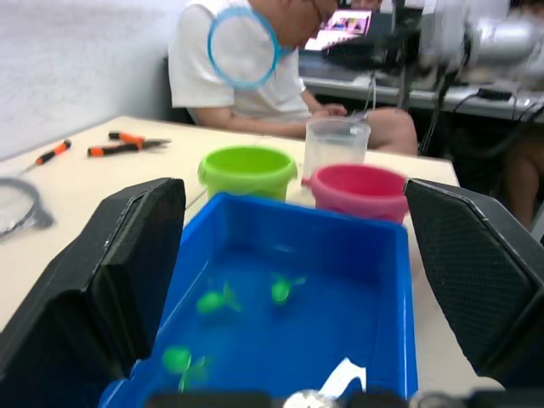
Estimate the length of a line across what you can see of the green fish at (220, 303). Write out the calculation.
Actual span: about 3.3 cm
Opposite edges: (202, 313), (234, 296)
Span in the image = sqrt((234 - 202)^2 + (313 - 296)^2) = 36 px
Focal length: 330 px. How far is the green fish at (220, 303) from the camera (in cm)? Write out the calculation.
Depth = focal length * actual span / span in the image = 330 * 3.3 / 36 = 30.2 cm
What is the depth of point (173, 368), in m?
0.232
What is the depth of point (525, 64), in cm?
33.0
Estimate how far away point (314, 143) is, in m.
0.441
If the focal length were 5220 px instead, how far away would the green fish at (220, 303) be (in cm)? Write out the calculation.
Depth = focal length * actual span / span in the image = 5220 * 3.3 / 36 = 478.5 cm
